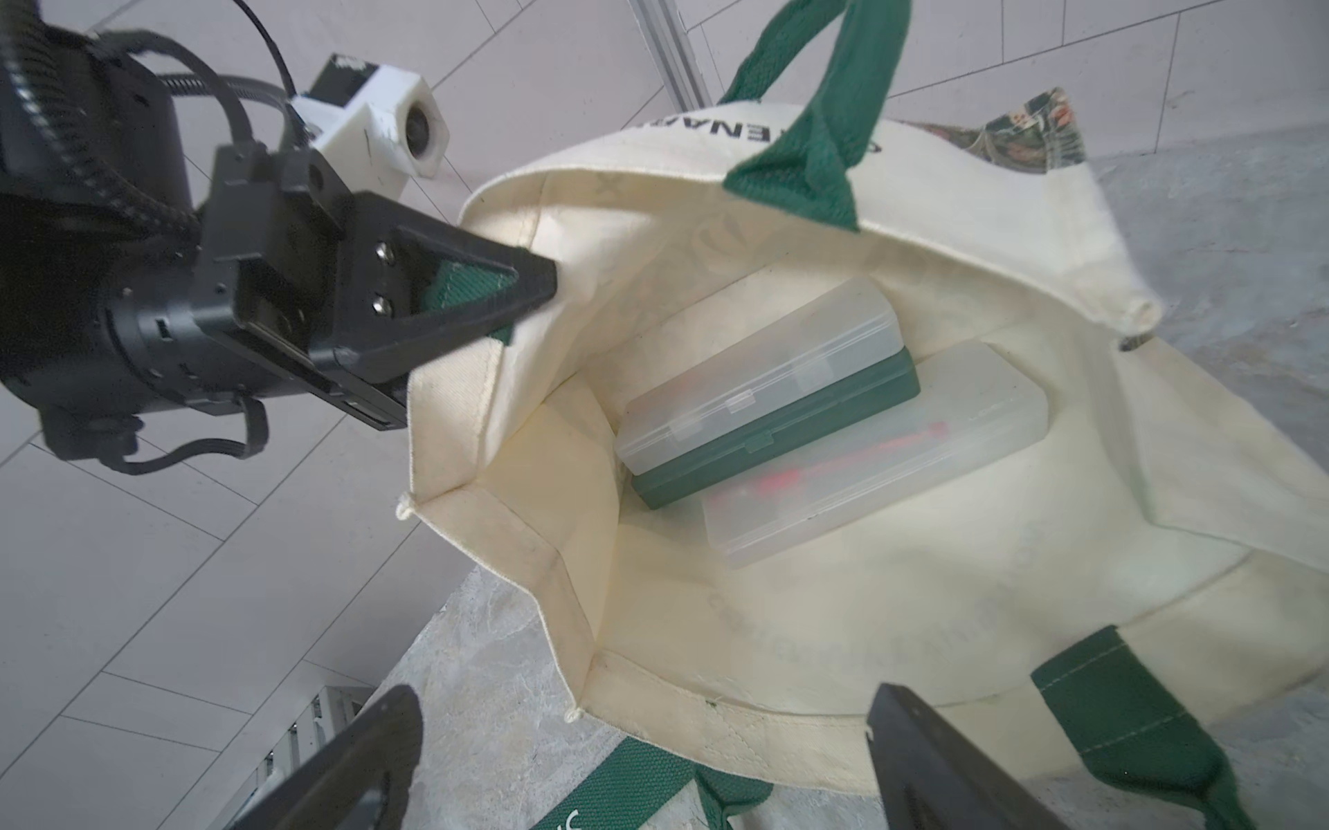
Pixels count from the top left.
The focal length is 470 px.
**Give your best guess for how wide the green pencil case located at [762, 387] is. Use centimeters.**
The green pencil case located at [762, 387]: about 7.7 cm.

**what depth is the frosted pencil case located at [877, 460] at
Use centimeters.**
28.1 cm or so.

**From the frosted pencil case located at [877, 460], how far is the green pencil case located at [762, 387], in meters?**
About 0.080 m, straight-line.

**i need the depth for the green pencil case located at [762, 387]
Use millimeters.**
Its depth is about 294 mm.

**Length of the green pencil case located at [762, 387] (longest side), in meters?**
Roughly 0.191 m.

